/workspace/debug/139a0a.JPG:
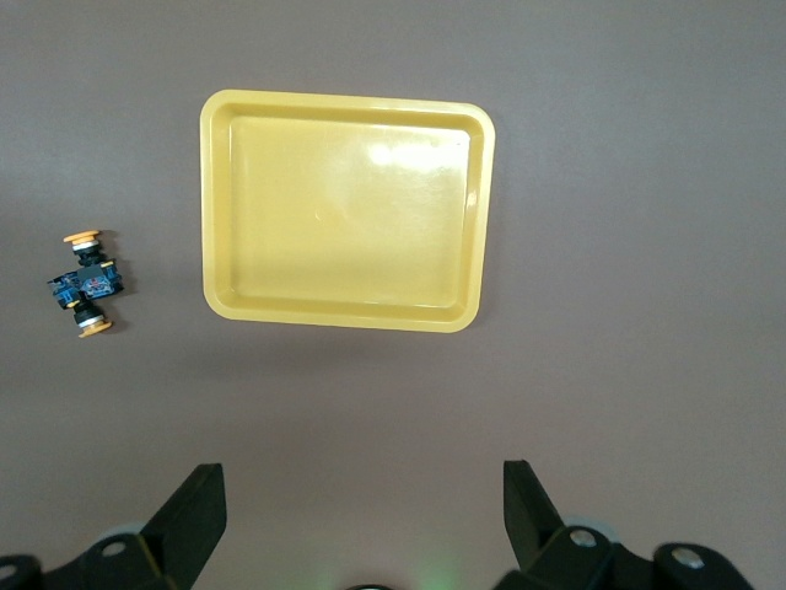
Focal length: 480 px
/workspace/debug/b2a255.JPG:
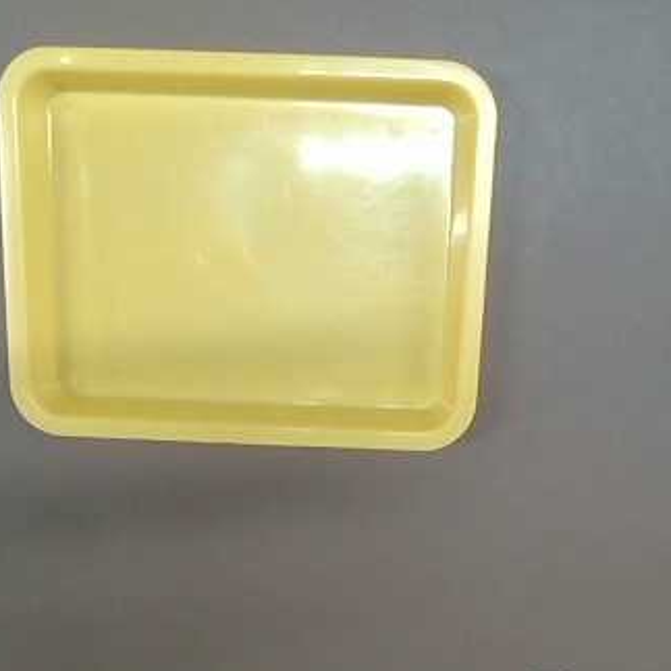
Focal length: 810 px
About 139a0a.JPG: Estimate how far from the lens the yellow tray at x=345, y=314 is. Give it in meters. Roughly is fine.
The depth is 0.58 metres.
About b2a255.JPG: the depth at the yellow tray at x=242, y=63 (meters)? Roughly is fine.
It's about 0.52 metres away.
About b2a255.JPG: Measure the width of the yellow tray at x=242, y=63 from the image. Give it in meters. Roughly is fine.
That'd be about 0.33 metres.
